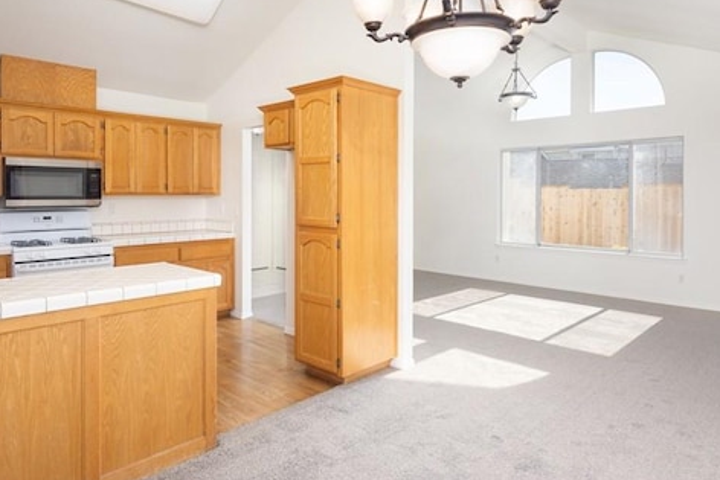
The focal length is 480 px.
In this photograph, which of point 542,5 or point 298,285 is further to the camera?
point 298,285

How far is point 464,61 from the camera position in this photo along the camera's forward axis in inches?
67.9

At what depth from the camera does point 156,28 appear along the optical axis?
14.0 ft

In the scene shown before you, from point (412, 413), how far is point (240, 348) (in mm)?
1859

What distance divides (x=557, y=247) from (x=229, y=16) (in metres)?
5.35

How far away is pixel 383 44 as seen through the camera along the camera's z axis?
11.8 ft

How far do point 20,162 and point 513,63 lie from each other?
20.5 ft

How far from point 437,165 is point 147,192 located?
4.98 meters

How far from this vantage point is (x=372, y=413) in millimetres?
2978

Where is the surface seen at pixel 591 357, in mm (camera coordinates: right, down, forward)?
(1900, 961, 4060)

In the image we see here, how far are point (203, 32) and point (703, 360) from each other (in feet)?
17.2

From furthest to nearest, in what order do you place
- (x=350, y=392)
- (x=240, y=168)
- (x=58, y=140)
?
1. (x=240, y=168)
2. (x=58, y=140)
3. (x=350, y=392)

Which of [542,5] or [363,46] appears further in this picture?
[363,46]

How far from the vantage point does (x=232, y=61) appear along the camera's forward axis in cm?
505

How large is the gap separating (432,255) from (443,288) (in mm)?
1592

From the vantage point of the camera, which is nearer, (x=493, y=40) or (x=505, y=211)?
(x=493, y=40)

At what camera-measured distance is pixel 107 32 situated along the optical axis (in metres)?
4.15

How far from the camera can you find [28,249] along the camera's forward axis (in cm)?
389

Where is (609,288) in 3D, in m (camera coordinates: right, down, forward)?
(3.30, 0.64, 6.49)

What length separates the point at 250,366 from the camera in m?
3.80

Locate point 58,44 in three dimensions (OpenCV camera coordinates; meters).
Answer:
(-2.65, -1.72, 4.09)

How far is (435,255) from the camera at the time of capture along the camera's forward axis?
8.51 m

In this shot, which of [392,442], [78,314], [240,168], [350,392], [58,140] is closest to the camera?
[78,314]
